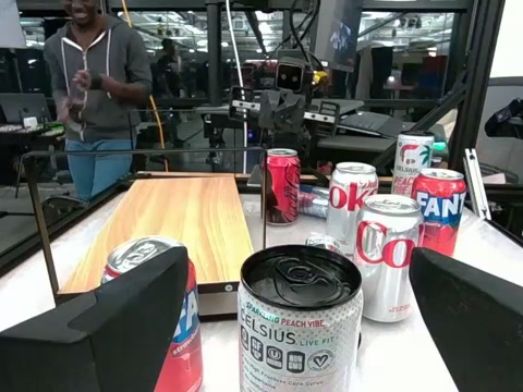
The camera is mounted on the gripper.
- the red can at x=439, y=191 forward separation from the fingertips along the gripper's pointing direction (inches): 12.5
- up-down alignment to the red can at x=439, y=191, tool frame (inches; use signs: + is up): -3.2
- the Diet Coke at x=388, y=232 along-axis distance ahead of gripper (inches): 7.7
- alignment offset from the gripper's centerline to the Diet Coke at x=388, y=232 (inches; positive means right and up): 4.0, -3.2
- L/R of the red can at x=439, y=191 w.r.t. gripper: right
